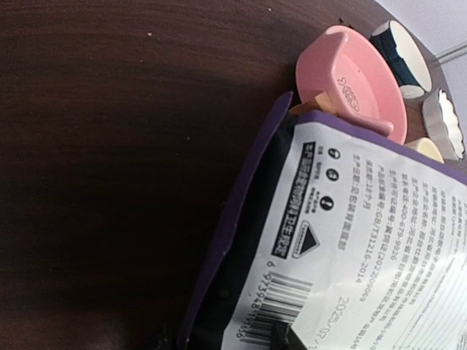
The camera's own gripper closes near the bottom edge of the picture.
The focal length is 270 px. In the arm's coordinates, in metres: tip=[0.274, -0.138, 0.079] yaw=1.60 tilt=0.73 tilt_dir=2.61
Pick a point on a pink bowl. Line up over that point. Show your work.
Pink bowl: at (360, 102)
Going straight down, the gripper lands at: (223, 335)
Offset right in the image ≈ 0.173 m
Offset up in the image ≈ 0.171 m
Image right, in the arm's axes = (cos(yaw), sin(yaw)) = (cos(1.60), sin(1.60)) = (-0.029, 1.000)
Image up, in the arm's axes = (-sin(yaw), cos(yaw)) = (-1.000, -0.029)
Move = offset right * image right + offset up * image up = 0.173 * (-0.029, 1.000) + 0.171 * (-1.000, -0.029) = (-0.176, 0.168) m
Goal = tip + move = (0.274, -0.138) + (-0.176, 0.168) = (0.098, 0.030) m
Distance to move = sqrt((-0.176)^2 + 0.168^2) = 0.243 m
Lined up before moving (within 0.02 m)? 0.243 >= 0.02, so no
